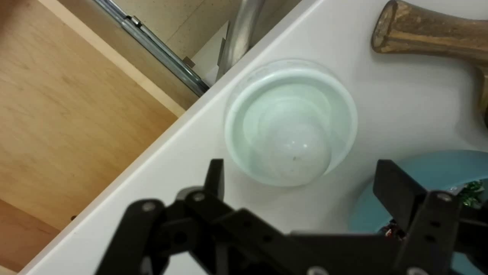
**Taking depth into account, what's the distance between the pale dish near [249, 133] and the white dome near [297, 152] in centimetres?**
5.4 cm

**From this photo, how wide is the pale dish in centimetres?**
10.4 cm

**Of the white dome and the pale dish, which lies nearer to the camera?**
the white dome

